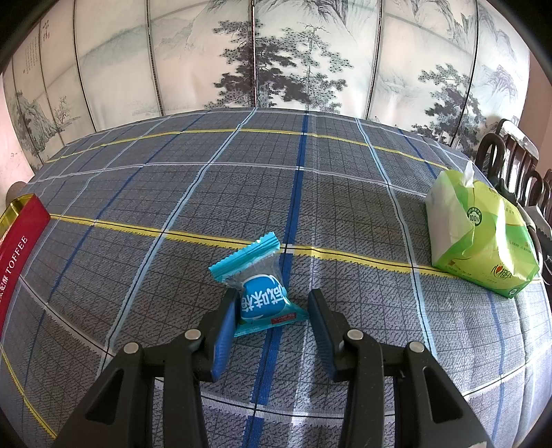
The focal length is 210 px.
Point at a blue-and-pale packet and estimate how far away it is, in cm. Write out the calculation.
Position in the image: (252, 270)
Edges: (241, 248), (271, 326)
Apparent size = sqrt((271 - 241)^2 + (326 - 248)^2) = 84 px
True size: about 4.6 cm
Depth = focal length * true size / apparent size = 210 * 4.6 / 84 = 11.5 cm
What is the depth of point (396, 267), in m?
0.14
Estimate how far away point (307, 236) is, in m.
0.16
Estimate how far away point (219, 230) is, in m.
0.16
